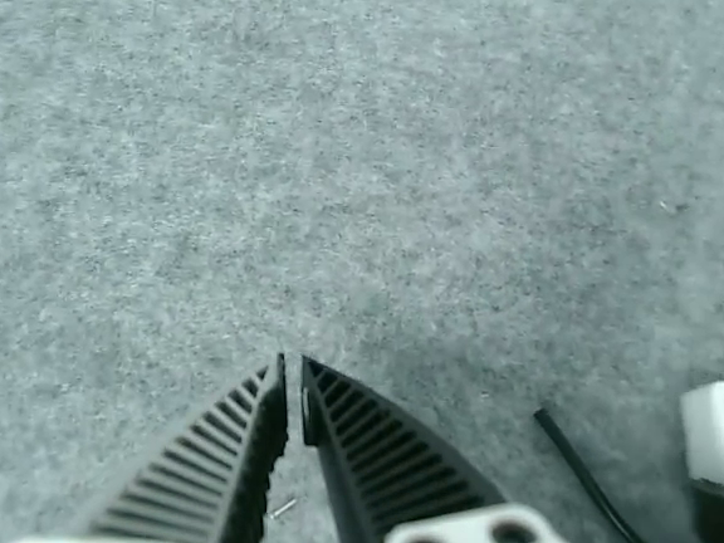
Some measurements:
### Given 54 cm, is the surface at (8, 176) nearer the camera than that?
yes

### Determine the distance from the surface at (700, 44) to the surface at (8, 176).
28.6 cm

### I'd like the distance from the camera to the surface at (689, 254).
20.9 cm

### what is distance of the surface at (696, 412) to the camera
18.1 cm

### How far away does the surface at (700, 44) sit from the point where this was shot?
24.1 cm

